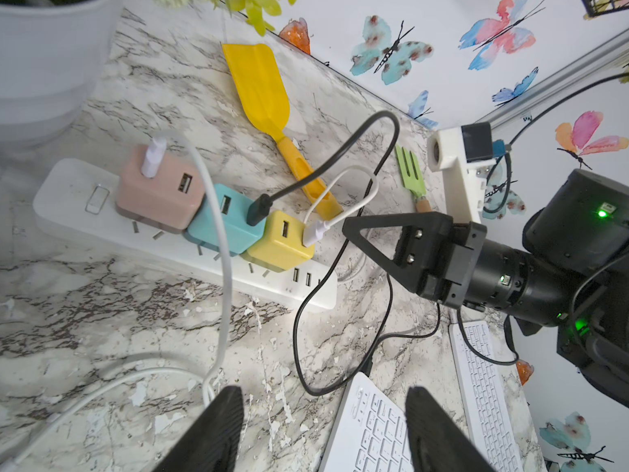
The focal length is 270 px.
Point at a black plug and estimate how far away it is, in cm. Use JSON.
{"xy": [259, 208], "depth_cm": 17.0}
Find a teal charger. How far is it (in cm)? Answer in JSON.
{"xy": [243, 235], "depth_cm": 18.0}
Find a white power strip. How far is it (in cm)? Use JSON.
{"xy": [78, 215], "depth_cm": 16.0}
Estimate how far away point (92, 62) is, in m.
0.143
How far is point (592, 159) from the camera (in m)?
0.571
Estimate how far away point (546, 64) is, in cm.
57.3
